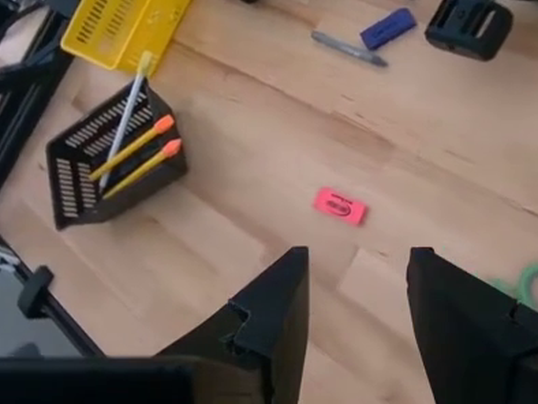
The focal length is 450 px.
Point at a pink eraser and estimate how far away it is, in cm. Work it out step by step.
Location: (342, 206)
Edge pixels: (315, 196), (365, 216)
Size in the image = sqrt((365 - 315)**2 + (216 - 196)**2) = 54 px
True size ~ 5.0 cm
Distance from the camera = focal length * true size / size in the image = 450 * 5.0 / 54 = 41.7 cm
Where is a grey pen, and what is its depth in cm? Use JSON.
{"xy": [350, 51], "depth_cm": 42.5}
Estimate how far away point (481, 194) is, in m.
0.35
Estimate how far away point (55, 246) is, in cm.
53.8
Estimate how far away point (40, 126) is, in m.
0.60
